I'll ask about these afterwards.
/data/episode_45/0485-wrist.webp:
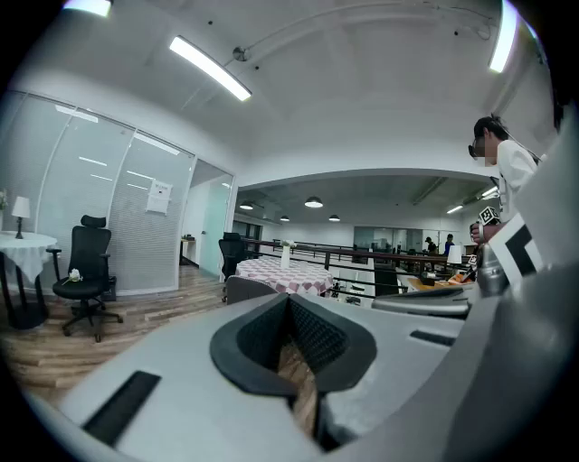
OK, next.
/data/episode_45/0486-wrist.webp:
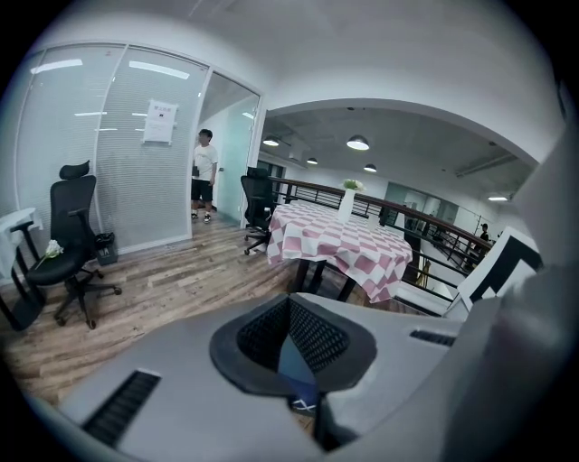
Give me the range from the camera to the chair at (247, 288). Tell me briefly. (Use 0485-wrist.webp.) Estimated at 74 centimeters.
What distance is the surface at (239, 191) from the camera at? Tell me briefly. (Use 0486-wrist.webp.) Approximately 230 centimeters.
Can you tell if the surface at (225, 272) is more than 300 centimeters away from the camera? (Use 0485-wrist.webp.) No
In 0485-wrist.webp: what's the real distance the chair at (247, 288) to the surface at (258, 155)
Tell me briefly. Roughly 294 centimeters.
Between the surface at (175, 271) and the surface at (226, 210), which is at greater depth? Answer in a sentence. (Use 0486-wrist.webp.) It would be the surface at (226, 210).
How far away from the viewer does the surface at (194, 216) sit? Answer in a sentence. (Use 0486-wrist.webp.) It's about 247 centimeters away.
